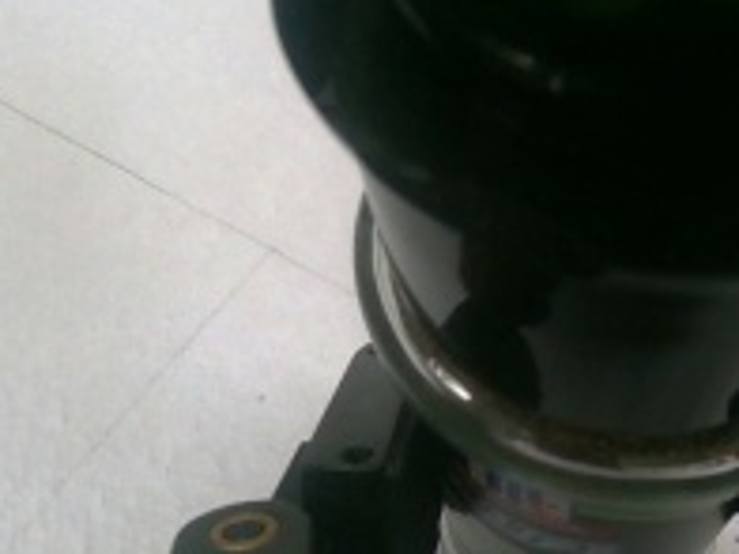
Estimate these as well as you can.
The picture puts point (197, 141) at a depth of 0.19 m.
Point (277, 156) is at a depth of 0.18 m.
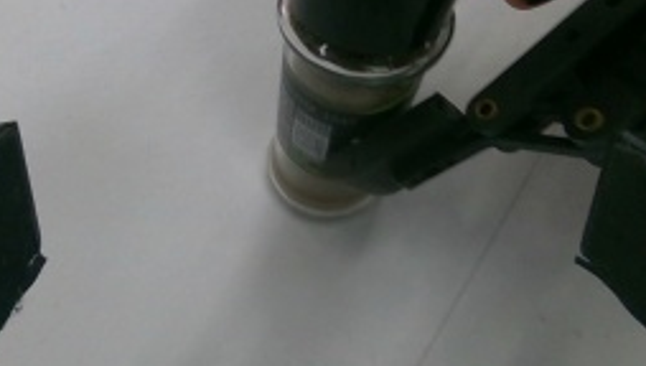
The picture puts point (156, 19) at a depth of 0.23 m.
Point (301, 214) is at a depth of 0.19 m.
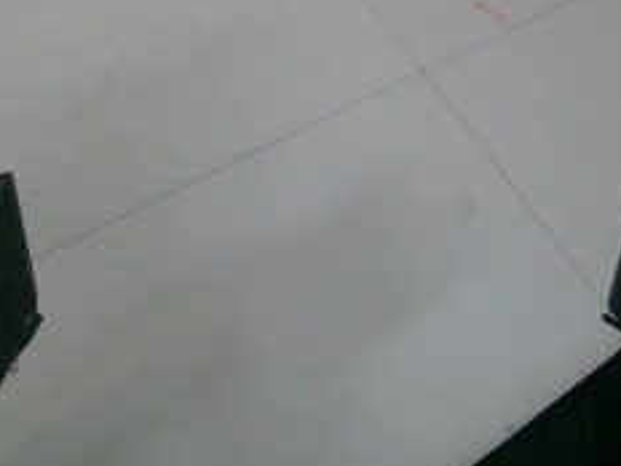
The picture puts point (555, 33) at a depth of 0.22 m.
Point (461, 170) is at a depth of 0.19 m.
